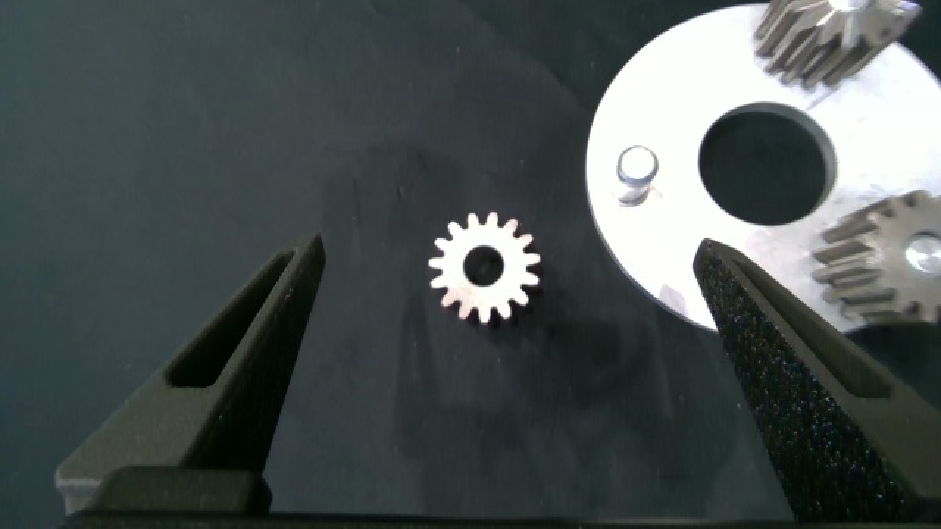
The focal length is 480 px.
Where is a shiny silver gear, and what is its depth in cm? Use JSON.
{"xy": [481, 299], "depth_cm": 17.8}
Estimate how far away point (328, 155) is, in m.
0.221
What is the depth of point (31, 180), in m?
0.243
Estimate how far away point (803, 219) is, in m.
0.179
